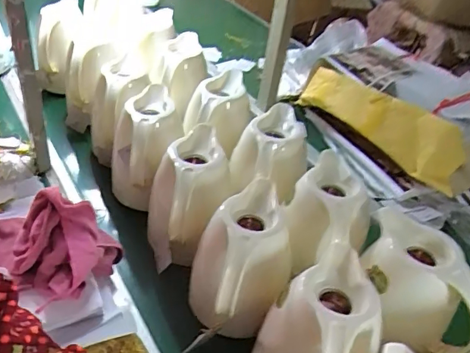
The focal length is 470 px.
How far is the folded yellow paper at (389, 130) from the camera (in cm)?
98.2
